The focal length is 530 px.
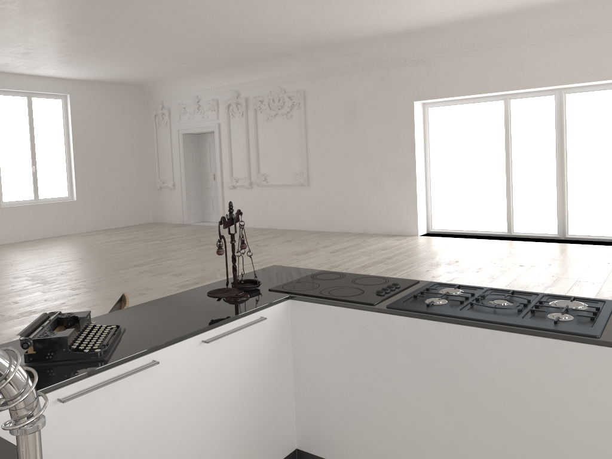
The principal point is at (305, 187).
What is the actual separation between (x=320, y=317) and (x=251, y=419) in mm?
552

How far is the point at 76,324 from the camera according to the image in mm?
2086

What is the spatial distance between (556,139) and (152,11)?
6.91 meters

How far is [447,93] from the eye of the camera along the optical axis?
31.9 ft

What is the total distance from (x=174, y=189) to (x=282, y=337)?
1229cm

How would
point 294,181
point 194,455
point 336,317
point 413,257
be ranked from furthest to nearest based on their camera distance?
point 294,181
point 413,257
point 336,317
point 194,455

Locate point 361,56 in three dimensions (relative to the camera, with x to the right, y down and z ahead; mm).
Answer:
(1114, -2635, 10645)

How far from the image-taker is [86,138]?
44.0 feet

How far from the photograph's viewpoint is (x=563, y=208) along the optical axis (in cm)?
911

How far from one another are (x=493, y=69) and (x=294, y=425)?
8041 millimetres

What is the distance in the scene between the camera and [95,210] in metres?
13.6

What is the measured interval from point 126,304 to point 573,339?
2.37 meters

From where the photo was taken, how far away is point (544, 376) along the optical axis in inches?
76.7

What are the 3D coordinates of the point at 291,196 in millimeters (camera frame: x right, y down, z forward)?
(-333, 221, 12024)

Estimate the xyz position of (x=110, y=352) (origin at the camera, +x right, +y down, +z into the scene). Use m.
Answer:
(-0.70, 0.60, 1.90)

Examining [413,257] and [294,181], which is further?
[294,181]

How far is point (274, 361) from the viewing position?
2.54 m

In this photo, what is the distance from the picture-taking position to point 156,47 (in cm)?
1000

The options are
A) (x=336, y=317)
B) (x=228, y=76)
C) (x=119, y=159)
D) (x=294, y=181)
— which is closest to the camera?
(x=336, y=317)

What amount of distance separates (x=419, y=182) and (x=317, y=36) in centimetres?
339

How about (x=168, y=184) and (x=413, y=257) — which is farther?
(x=168, y=184)

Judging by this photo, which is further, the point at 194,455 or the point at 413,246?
the point at 413,246

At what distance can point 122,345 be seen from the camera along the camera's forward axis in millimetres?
2002
